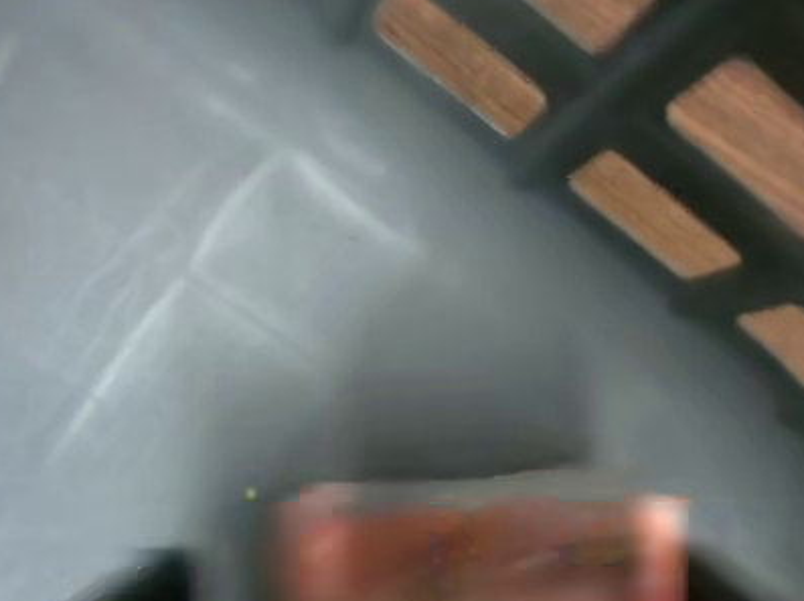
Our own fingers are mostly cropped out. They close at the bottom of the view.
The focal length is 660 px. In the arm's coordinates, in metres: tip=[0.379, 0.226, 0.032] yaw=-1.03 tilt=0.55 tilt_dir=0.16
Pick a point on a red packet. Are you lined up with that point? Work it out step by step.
Red packet: at (470, 589)
Where the gripper would land: (425, 581)
Error right in the picture ~ 0.000 m
Error up in the picture ~ 0.006 m
Picture right, in the arm's axes = (cos(yaw), sin(yaw)) = (cos(-1.03), sin(-1.03)) = (0.515, -0.857)
Picture up, in the arm's axes = (-sin(yaw), cos(yaw)) = (0.857, 0.515)
Move = error right * picture right + error up * picture up = 0.000 * (0.515, -0.857) + 0.006 * (0.857, 0.515) = (0.005, 0.003) m
New position = tip + move = (0.379, 0.226) + (0.005, 0.003) = (0.384, 0.229) m
Distance to move = sqrt(0.005**2 + 0.003**2) = 0.006 m
Lined up (within 0.02 m)? 0.006 < 0.02, so yes
